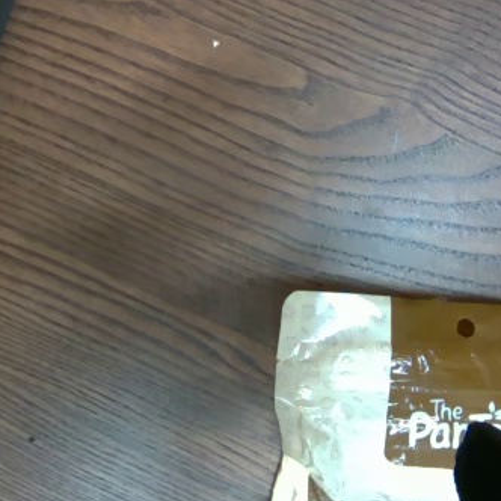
**Question:** Give me the depth of the brown snack bag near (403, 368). I need it in inches.
**Answer:** about 7.5 inches

**Question:** Relative to the gripper, how far over to the left or right is the brown snack bag (inches)?
**Answer:** 2.9 inches right

